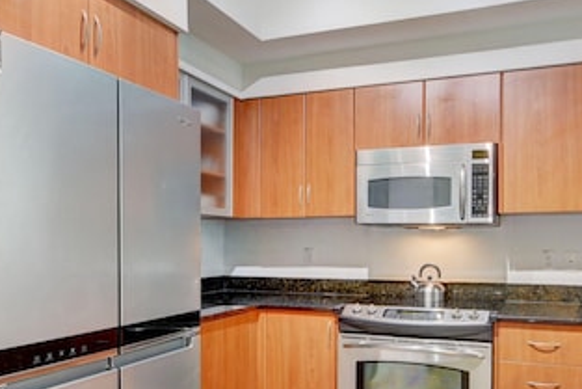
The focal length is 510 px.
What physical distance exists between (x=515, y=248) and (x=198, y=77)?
206 cm

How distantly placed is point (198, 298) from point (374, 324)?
945 mm

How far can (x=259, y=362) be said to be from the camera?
287 cm

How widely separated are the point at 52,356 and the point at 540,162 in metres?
2.33

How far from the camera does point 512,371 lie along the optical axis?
231 cm

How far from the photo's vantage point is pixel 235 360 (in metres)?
2.68

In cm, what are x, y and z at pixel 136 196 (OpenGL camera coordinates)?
(-53, -1, -186)

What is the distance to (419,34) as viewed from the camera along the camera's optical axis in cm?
287

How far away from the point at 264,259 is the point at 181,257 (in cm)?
156

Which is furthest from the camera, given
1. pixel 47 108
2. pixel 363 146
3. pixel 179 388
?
pixel 363 146

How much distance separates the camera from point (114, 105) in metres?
1.79

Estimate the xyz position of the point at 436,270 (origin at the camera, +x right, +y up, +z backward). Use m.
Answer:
(0.88, -0.46, -2.98)

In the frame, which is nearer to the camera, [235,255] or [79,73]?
[79,73]

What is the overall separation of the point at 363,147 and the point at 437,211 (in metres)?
0.59

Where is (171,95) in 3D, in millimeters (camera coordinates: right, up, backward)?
(-503, 424, -2324)

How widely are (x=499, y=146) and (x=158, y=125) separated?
1746 millimetres

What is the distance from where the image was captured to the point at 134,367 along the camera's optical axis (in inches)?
71.5

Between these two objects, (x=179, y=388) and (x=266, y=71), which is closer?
(x=179, y=388)

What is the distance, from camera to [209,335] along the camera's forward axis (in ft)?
8.14

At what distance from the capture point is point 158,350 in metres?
1.95

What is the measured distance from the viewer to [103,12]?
1996 millimetres

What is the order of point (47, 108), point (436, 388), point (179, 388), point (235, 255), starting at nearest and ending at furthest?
point (47, 108) < point (179, 388) < point (436, 388) < point (235, 255)

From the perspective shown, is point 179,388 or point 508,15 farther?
point 508,15
